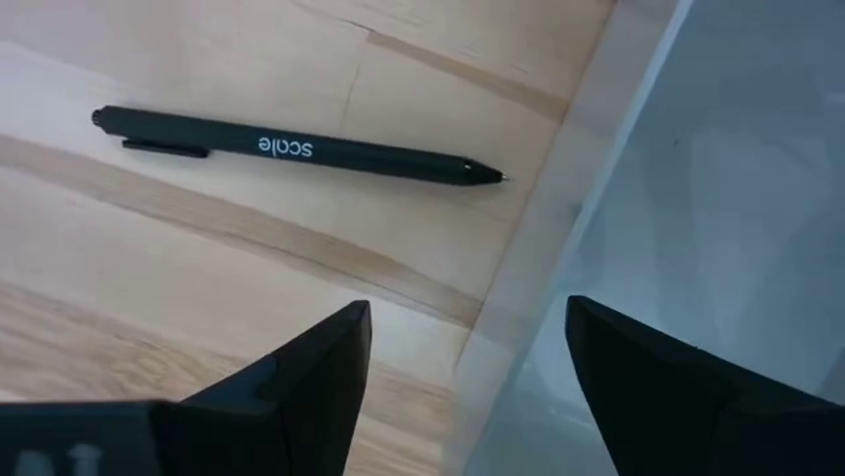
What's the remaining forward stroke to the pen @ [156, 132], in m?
Estimated 0.059 metres.

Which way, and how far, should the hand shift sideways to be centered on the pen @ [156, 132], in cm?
Looks like 10.7 centimetres to the left.

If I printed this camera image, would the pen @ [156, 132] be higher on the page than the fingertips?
Yes.

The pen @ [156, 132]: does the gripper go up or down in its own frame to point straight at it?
Move the gripper up.

